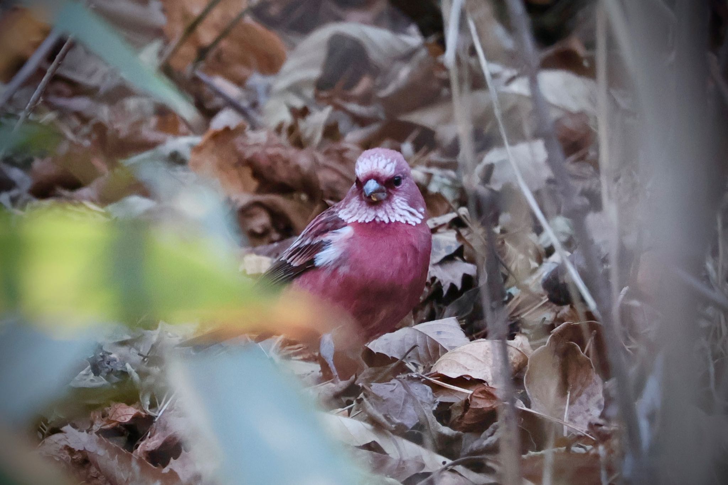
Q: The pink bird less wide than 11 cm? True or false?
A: True
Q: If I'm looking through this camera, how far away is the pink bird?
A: 46.4 cm
